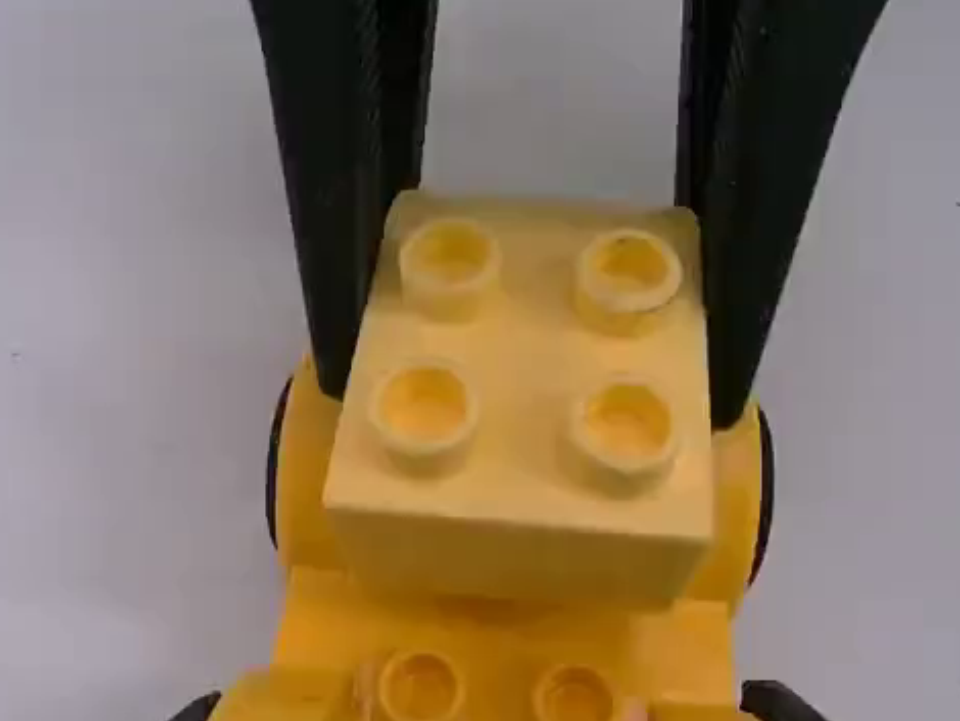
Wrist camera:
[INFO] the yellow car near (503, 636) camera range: 9 centimeters
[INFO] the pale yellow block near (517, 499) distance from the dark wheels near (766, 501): 4 centimeters
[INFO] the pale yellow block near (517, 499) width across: 3 centimeters
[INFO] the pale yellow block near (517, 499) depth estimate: 7 centimeters
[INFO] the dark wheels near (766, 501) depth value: 10 centimeters
